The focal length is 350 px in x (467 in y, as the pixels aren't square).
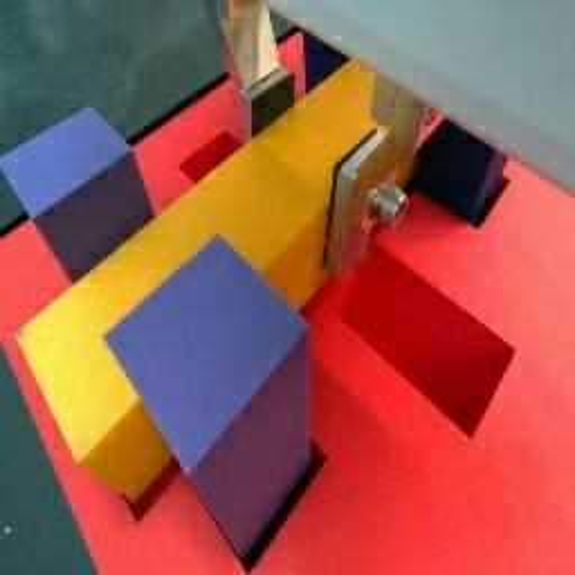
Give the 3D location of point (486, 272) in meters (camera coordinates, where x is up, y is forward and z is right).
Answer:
(0.005, 0.139, 0.082)

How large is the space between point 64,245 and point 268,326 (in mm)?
69

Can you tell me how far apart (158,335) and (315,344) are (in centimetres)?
7.2

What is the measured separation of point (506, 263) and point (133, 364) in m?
0.142

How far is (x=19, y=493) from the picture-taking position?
0.166m

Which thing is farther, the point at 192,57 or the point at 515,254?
the point at 192,57

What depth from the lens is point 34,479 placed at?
16.9 centimetres

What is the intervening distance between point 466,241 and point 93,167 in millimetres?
141

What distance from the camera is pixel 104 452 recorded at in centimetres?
8.2

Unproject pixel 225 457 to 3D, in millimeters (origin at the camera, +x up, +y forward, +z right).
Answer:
(-22, 62, -10)

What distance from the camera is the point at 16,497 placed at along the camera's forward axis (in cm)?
16.5

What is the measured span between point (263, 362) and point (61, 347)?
0.196 feet

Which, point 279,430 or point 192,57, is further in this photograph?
point 192,57

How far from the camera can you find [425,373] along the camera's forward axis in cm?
16.3

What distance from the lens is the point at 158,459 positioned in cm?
10.4

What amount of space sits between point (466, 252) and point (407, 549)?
0.300 feet

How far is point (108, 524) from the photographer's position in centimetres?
10.5

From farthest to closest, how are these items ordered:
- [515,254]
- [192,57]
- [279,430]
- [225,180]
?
[192,57] > [515,254] > [225,180] > [279,430]

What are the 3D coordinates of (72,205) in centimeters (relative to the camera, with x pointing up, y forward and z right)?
(1.7, 9.6, -5.7)

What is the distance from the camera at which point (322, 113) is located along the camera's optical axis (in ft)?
0.450

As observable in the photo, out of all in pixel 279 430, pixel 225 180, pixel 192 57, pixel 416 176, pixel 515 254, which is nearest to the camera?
pixel 279 430

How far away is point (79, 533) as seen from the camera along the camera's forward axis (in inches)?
6.11

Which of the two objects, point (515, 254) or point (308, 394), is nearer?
point (308, 394)
